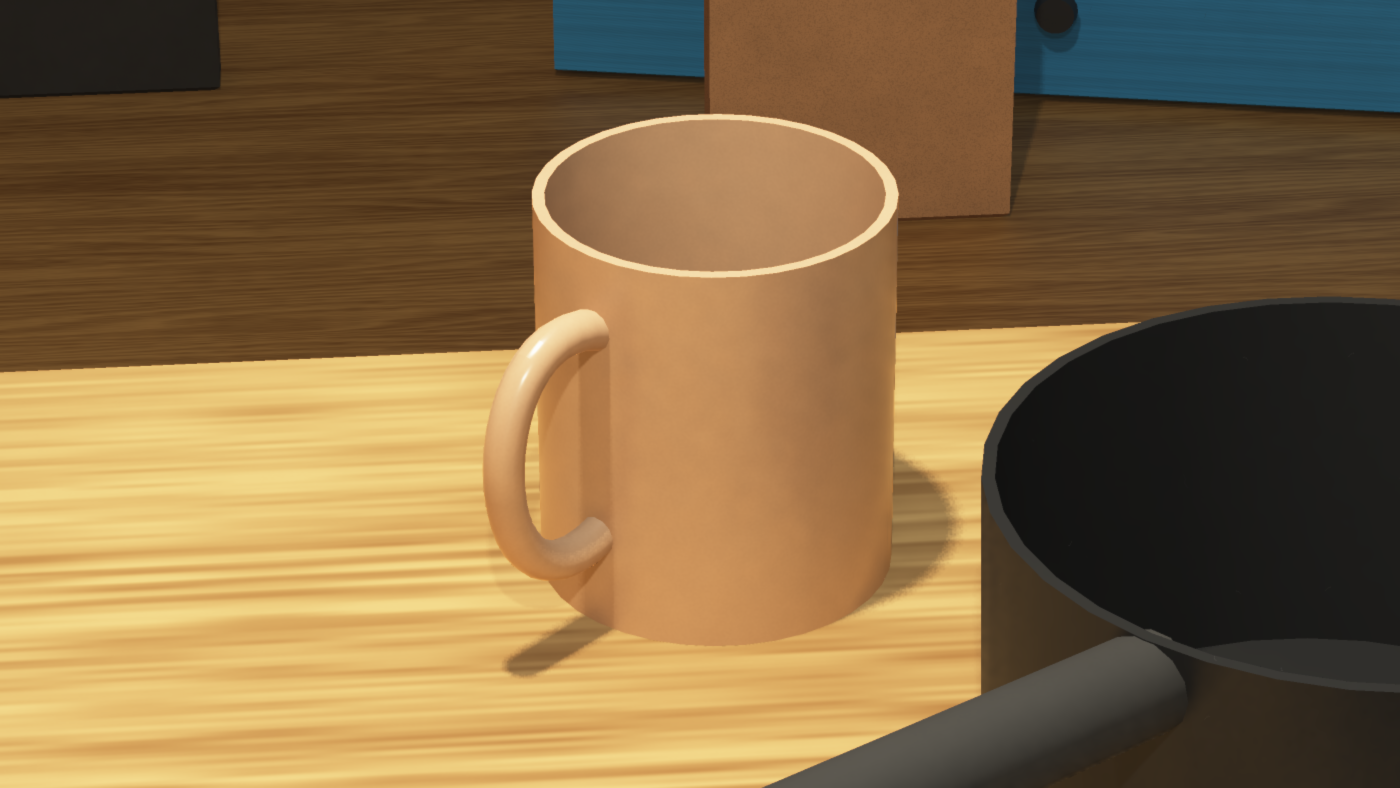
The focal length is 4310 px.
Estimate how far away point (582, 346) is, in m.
1.015
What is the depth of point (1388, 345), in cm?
101.0
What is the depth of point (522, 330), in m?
2.519
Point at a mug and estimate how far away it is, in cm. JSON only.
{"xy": [705, 381], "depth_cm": 101.8}
